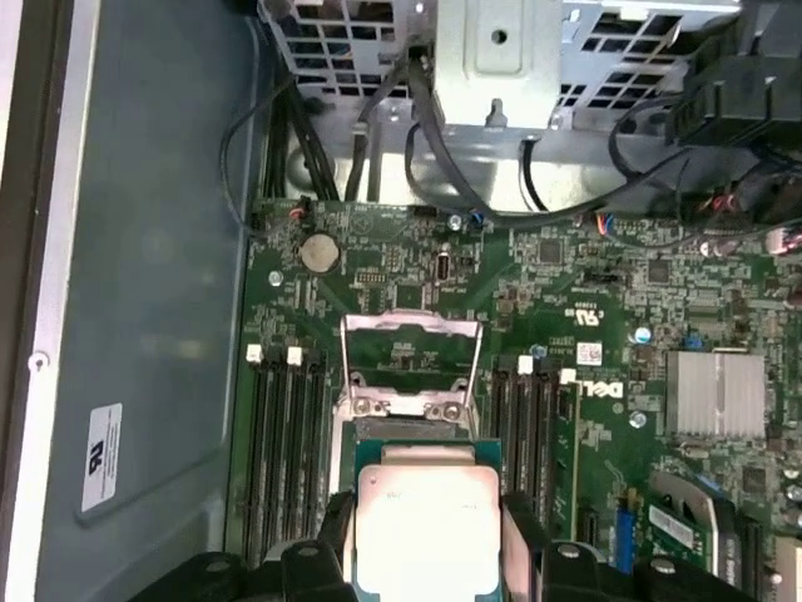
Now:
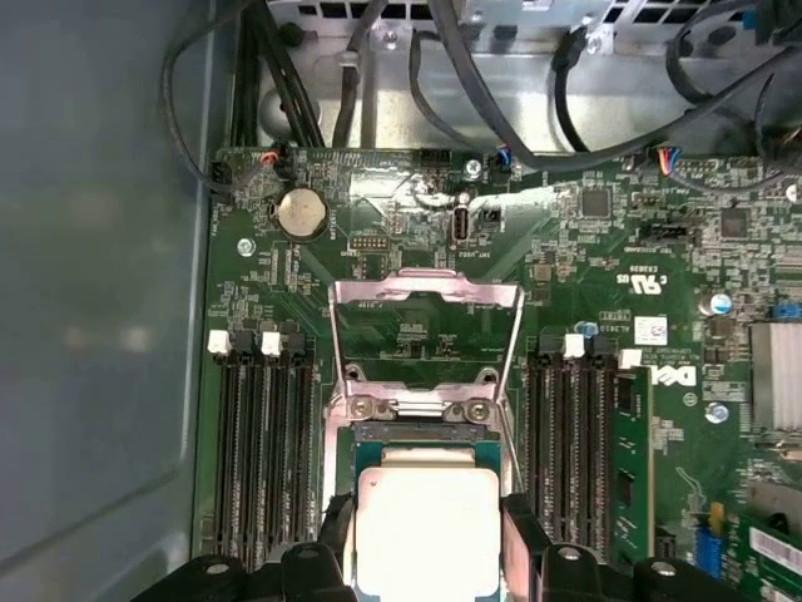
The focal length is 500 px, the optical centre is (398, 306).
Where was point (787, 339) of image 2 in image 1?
[691, 364]
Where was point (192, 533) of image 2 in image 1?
[228, 500]
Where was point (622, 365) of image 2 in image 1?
[561, 381]
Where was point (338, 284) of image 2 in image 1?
[348, 316]
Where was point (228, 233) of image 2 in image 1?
[261, 267]
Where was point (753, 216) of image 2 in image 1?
[674, 266]
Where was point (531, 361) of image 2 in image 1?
[495, 375]
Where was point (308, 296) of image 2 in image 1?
[323, 318]
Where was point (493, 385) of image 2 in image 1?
[463, 392]
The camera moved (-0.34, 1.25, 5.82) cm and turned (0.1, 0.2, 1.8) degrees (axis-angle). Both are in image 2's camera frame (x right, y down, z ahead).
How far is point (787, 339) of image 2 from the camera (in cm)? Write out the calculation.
In image 1: (691, 364)
Lens distortion: small
With the camera's turn undone = (691, 364) rotated by (-0.1, -0.2, -1.8) degrees = (690, 356)
Disparity in x = 690 - 787 = -97 px
Pixels from centre = 690 - 398 = 292 px
Depth = (focal length * move right - pixels from centre * move ahead) / disparity = (500 * (-0.34) - 292 * 5.82) / (-97) = (-170 - 1699.44) / (-97) = -1869.44 / (-97) = 19.3 cm
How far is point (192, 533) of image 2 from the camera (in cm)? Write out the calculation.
In image 1: (228, 500)
Lens distortion: small
With the camera's turn undone = (228, 500) rotated by (-0.1, -0.2, -1.8) degrees = (232, 507)
Disparity in x = 232 - 192 = 40 px
Pixels from centre = 232 - 398 = -166 px
Depth = (focal length * move right - pixels from centre * move ahead) / disparity = (500 * (-0.34) - (-166) * 5.82) / 40 = (-170 - (-966.12)) / 40 = 796.12 / 40 = 19.9 cm
